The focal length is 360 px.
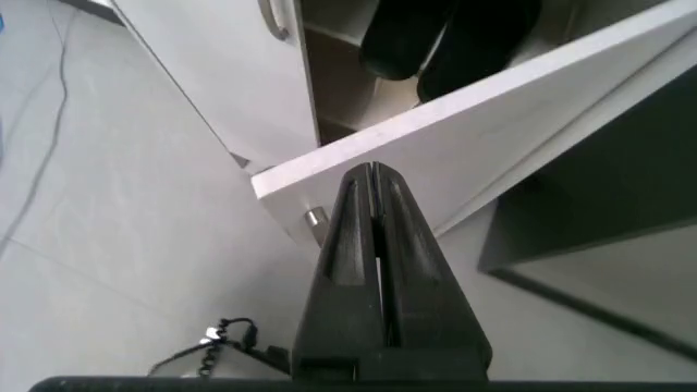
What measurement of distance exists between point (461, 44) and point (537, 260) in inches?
20.53

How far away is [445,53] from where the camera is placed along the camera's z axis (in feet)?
1.364

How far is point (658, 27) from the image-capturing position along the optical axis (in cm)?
22.0

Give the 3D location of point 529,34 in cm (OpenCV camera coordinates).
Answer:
(21.6, -19.1, 41.7)

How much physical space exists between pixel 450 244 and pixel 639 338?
0.555 meters

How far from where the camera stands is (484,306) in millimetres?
1005

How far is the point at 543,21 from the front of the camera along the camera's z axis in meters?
0.417

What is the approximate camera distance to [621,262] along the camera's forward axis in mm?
568

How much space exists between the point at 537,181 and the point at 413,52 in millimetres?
582

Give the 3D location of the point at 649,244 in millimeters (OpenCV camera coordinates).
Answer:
(402, 65, 468)

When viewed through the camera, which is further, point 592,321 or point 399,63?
point 592,321

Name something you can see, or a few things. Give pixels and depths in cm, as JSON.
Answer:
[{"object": "black slippers", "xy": [447, 32], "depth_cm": 42.1}]

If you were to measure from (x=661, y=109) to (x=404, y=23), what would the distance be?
1.313 feet

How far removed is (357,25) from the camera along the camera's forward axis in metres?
0.440

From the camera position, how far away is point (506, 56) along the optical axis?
16.36 inches

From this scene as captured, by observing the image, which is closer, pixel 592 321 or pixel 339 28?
pixel 339 28

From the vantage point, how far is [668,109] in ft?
1.615
